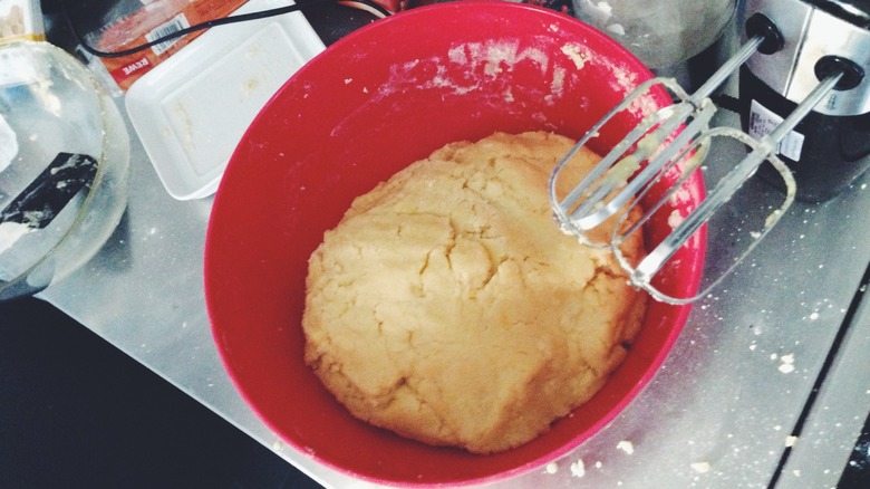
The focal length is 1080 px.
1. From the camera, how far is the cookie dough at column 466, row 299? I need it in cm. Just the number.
57.3
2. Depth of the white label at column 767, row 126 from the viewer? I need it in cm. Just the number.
54.2
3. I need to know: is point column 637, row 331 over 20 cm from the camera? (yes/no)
Yes.
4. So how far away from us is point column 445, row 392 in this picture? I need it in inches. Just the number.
22.1
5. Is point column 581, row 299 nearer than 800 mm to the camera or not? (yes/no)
Yes.
